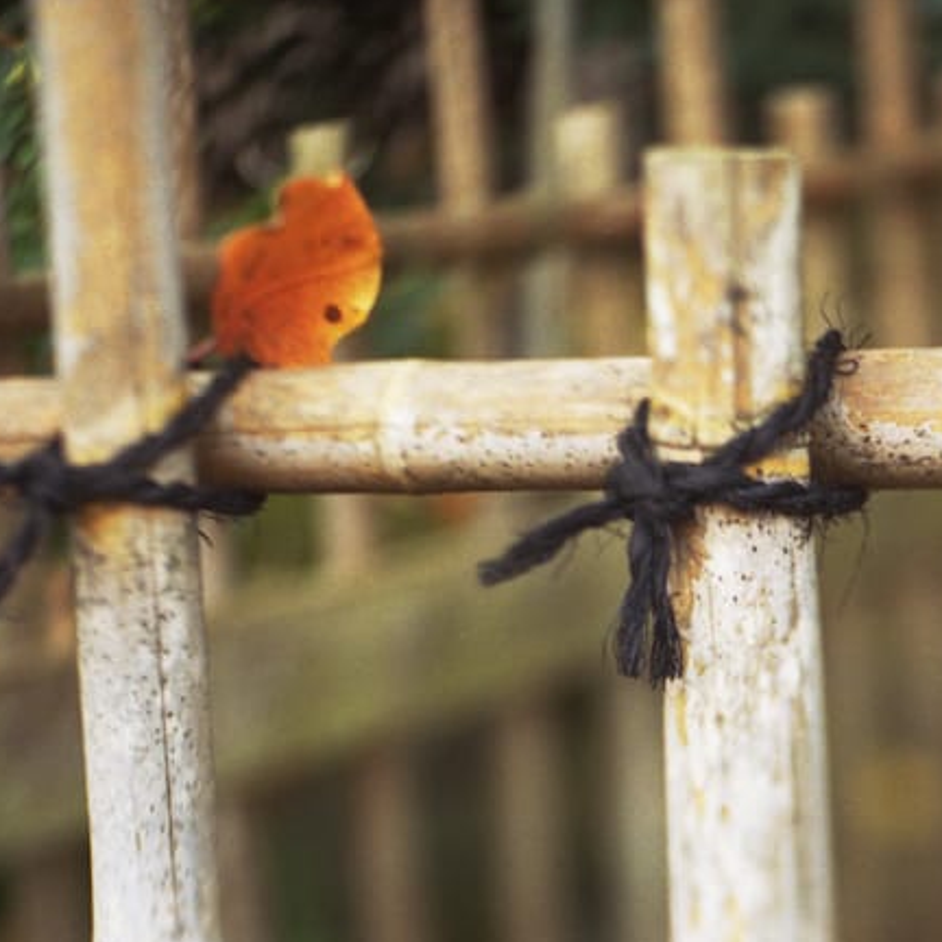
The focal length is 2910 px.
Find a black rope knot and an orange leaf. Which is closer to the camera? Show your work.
Black rope knot: pixel (674, 504), depth ≈ 65.2 cm
Orange leaf: pixel (297, 275), depth ≈ 73.2 cm
Depths: 65.2 < 73.2
Answer: black rope knot
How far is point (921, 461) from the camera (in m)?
0.66
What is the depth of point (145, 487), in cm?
66.7
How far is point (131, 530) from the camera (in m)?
0.67
